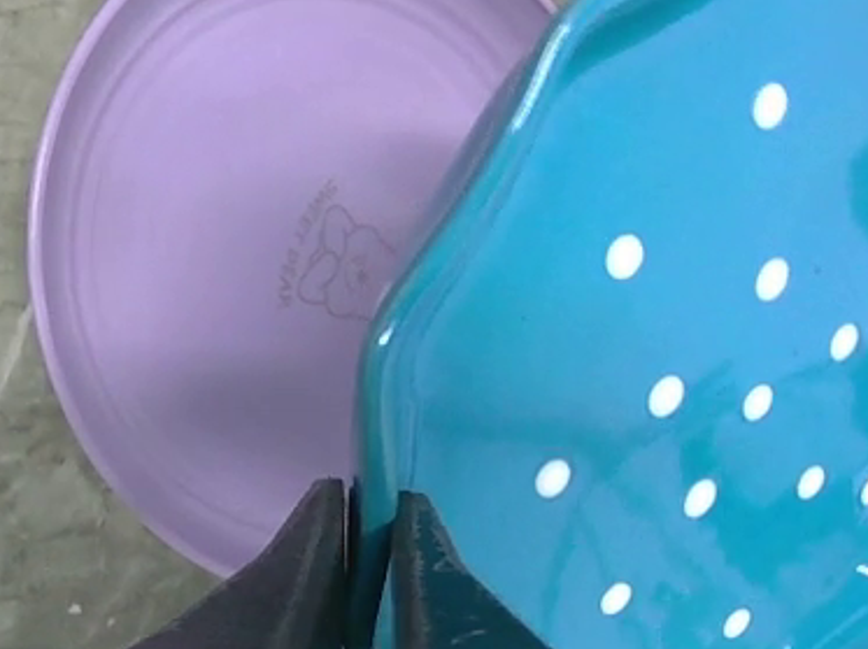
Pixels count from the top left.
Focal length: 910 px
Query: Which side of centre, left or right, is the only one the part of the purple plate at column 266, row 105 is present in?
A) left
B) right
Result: A
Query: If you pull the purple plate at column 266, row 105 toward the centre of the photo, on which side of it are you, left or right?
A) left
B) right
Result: B
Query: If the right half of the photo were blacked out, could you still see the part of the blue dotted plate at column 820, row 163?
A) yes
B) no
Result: B
